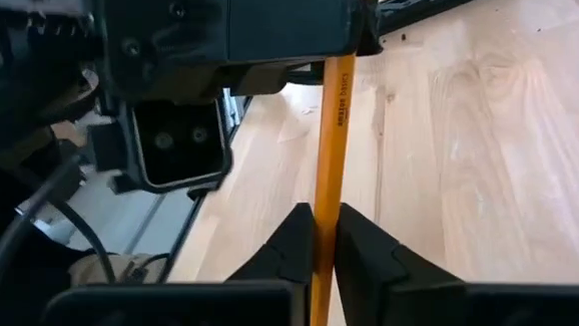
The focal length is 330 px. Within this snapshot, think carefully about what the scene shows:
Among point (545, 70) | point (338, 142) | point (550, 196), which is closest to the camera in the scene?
point (338, 142)

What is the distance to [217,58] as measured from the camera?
3.60 inches

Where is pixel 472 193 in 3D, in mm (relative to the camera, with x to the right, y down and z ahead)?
(133, 22, 234)

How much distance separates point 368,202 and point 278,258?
220mm

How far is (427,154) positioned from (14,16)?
274 millimetres

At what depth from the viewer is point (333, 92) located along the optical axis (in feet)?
0.253

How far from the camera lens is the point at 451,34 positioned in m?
0.376

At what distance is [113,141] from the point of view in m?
0.137

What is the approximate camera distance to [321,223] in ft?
0.287

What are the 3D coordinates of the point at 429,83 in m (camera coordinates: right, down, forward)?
(0.147, -0.083, 0.339)

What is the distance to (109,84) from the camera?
10.4 cm

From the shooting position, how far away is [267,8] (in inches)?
3.10

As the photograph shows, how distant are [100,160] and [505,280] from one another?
224mm

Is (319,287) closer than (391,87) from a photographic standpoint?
Yes

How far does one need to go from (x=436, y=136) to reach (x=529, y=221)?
0.105 meters

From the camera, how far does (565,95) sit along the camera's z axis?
248mm

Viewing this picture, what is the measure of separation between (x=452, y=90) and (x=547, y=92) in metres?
0.076

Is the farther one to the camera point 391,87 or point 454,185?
point 391,87

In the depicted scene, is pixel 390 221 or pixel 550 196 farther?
pixel 390 221

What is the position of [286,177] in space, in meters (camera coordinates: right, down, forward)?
(-0.003, 0.015, 0.356)

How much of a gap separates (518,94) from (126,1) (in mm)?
299

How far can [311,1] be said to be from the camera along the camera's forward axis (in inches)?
2.85

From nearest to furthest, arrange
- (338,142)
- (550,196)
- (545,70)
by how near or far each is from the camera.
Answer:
(338,142)
(550,196)
(545,70)
